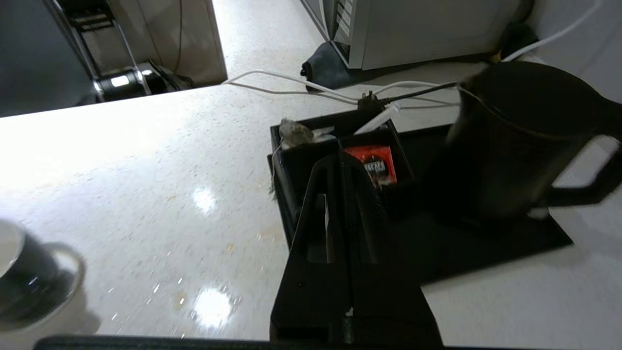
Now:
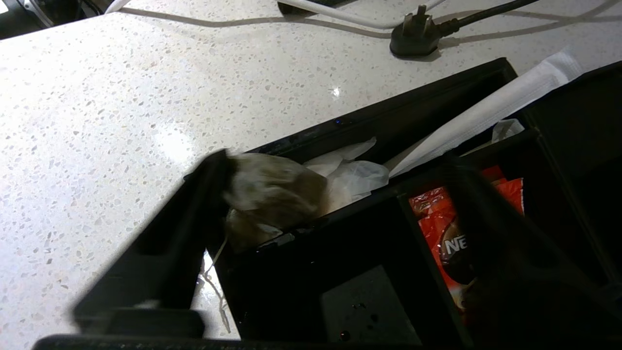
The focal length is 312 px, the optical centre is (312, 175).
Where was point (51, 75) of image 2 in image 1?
[197, 107]
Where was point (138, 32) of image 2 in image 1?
[237, 93]
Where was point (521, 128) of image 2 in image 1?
[387, 127]
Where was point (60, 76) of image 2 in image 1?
[201, 108]
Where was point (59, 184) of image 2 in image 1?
[200, 148]
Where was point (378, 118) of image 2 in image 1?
[334, 119]
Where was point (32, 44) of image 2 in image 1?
[188, 95]
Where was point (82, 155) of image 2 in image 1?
[210, 138]
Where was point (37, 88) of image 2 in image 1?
[190, 112]
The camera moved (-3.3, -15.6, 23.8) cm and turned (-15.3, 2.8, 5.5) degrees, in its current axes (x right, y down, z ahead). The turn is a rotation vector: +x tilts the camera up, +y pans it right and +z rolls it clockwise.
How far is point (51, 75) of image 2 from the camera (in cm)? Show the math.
Match in image 1: (197, 107)
Lens distortion: small
Corrected for the turn = (197, 107) rotated by (15.3, -2.8, -5.5) degrees = (156, 24)
Disparity in x = 156 - 51 = 105 px
Pixels from centre = 156 - 312 = -156 px
Depth = (focal length * move right - pixels from centre * move ahead) / disparity = (312 * (-3.3) - (-156) * 23.8) / 105 = (-1029.6 - (-3712.8)) / 105 = 2683.2 / 105 = 25.6 cm
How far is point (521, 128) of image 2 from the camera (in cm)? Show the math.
Match in image 1: (387, 127)
Lens distortion: small
Corrected for the turn = (387, 127) rotated by (15.3, -2.8, -5.5) degrees = (367, 30)
Disparity in x = 367 - 521 = -154 px
Pixels from centre = 367 - 312 = 55 px
Depth = (focal length * move right - pixels from centre * move ahead) / disparity = (312 * (-3.3) - 55 * 23.8) / (-154) = (-1029.6 - 1309) / (-154) = -2338.6 / (-154) = 15.2 cm
